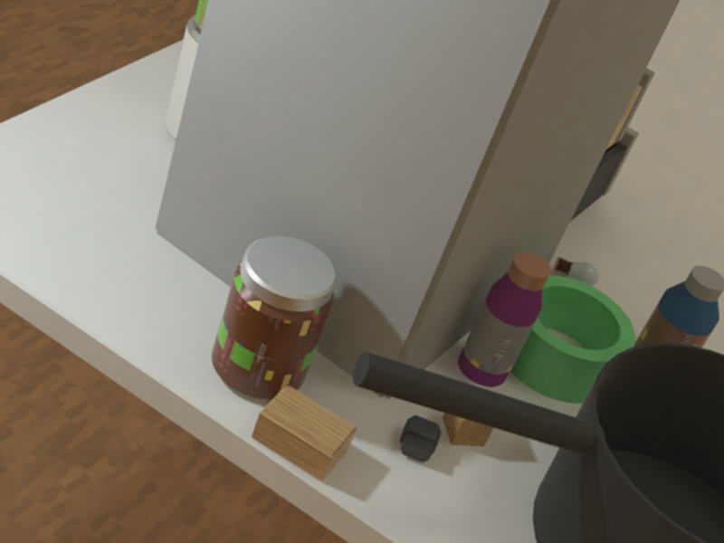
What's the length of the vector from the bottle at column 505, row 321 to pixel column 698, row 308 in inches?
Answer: 7
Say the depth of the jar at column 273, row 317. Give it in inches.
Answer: 33
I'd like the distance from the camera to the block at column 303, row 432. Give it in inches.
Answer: 33
